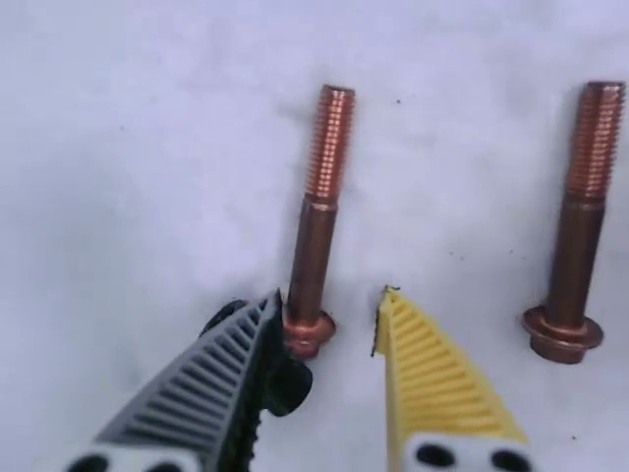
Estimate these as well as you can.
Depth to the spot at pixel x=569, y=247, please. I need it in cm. 12.0
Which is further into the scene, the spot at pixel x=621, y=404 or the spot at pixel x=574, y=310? spot at pixel x=621, y=404
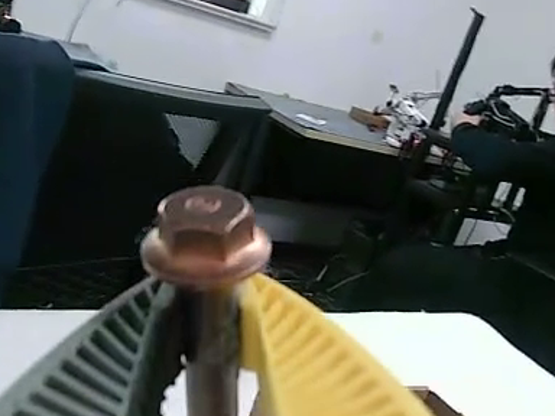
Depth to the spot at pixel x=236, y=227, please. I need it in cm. 10.8
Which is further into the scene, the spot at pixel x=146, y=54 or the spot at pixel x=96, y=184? spot at pixel x=146, y=54
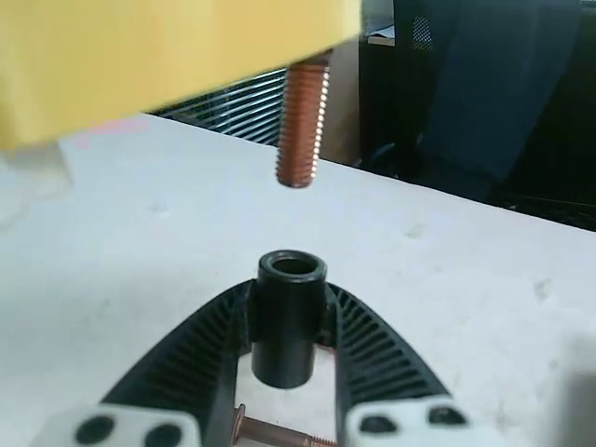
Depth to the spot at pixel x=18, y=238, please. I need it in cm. 37.2
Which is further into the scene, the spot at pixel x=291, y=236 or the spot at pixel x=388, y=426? spot at pixel x=291, y=236
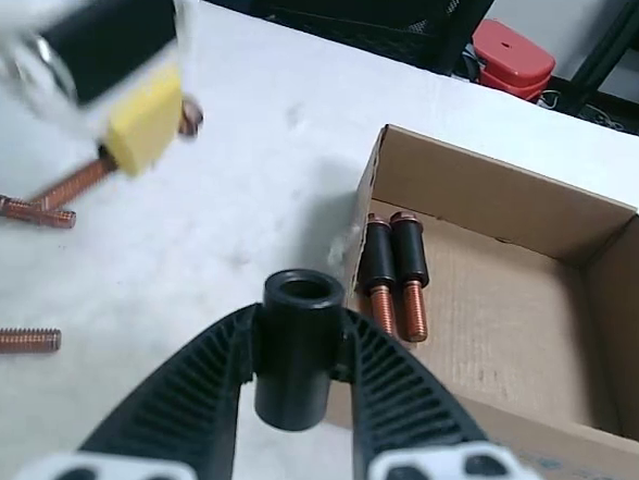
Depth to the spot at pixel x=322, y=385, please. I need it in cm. 12.4
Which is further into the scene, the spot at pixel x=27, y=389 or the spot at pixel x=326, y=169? spot at pixel x=326, y=169
